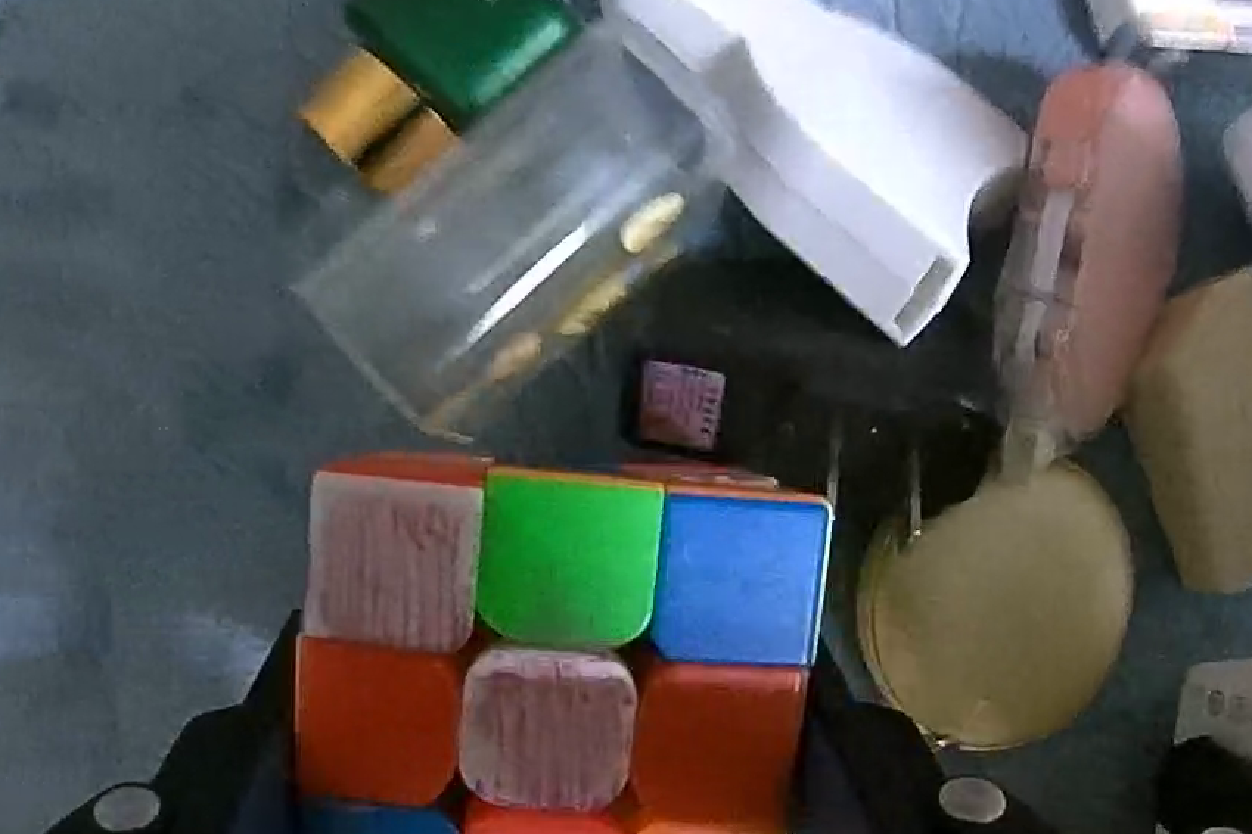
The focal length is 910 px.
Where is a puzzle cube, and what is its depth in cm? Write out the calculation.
Location: (562, 696)
Edges: (457, 721), (633, 738)
Size in the image = √((633 - 457)² + (738 - 721)²) = 177 px
Actual size ≈ 1.8 cm
Depth = focal length · actual size / size in the image = 910 · 1.8 / 177 = 9.3 cm
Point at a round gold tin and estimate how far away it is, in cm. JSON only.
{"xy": [997, 607], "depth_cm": 13.5}
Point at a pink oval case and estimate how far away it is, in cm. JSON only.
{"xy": [1093, 239], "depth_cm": 12.6}
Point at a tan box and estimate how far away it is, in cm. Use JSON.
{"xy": [1233, 475], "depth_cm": 12.8}
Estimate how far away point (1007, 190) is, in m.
0.134
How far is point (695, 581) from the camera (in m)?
0.088
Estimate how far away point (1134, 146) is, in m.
0.128
